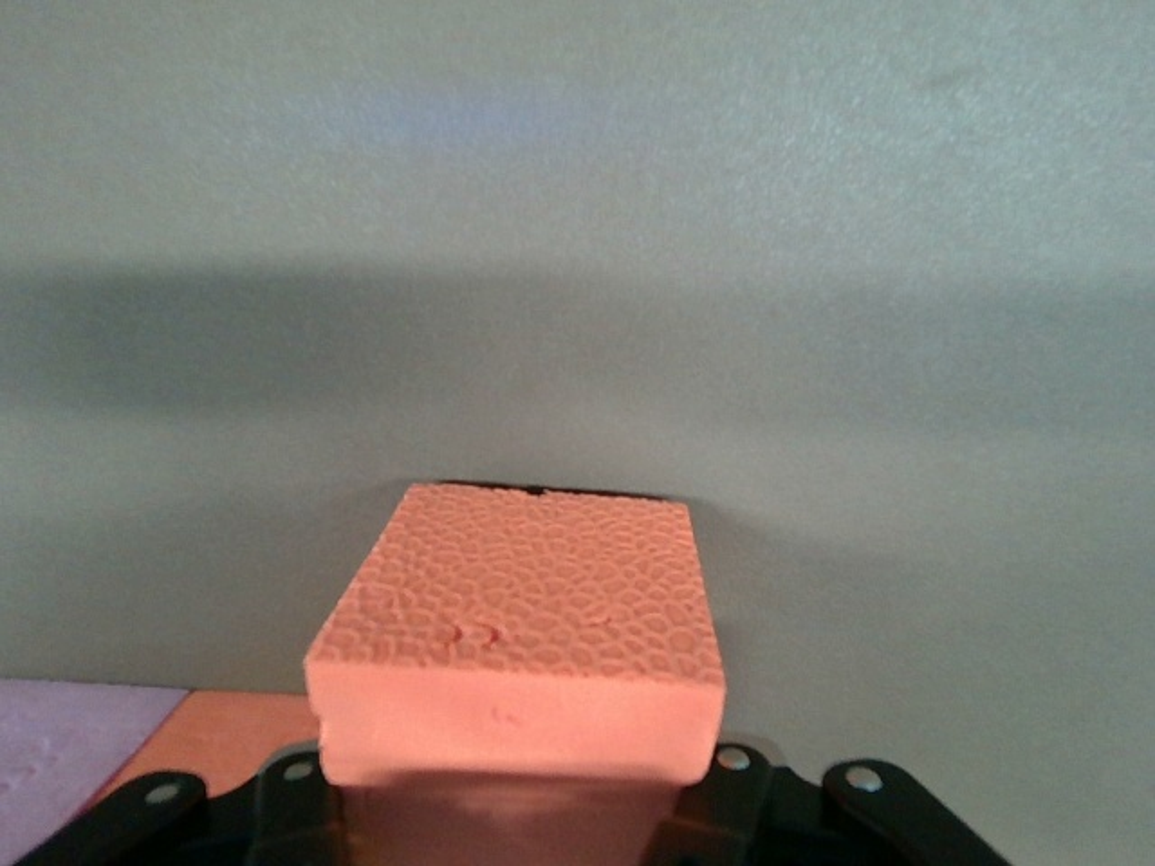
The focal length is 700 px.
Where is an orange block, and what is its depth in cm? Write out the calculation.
Location: (524, 632)
Edges: (320, 634), (713, 634)
Apparent span = 713 - 320 = 393 px
Real span ≈ 5.8 cm
Distance from the camera = focal length × real span / apparent span = 700 × 5.8 / 393 = 10.3 cm
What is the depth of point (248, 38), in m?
0.137
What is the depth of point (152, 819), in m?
0.098
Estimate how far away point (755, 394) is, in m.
0.151
